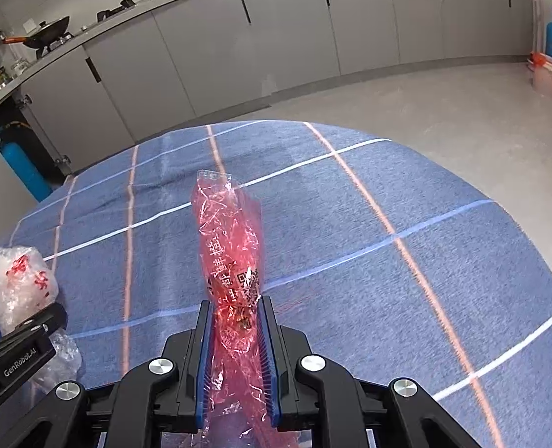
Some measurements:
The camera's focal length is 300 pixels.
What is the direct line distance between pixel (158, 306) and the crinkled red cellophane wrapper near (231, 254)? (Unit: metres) 0.083m
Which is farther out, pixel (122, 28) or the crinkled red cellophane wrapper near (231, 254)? pixel (122, 28)
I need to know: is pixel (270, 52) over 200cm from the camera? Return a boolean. false
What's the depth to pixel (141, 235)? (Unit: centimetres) 22.7cm
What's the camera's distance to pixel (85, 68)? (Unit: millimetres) 1162mm
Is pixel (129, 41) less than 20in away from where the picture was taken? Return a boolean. false
